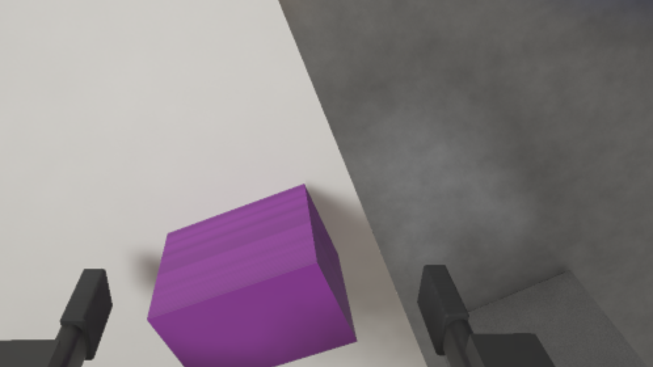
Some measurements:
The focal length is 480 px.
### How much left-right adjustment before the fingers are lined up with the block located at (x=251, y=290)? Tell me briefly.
Maybe 0.4 centimetres to the left.

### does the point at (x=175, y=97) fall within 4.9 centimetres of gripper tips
no

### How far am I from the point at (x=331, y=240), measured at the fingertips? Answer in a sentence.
That's about 2.6 centimetres.

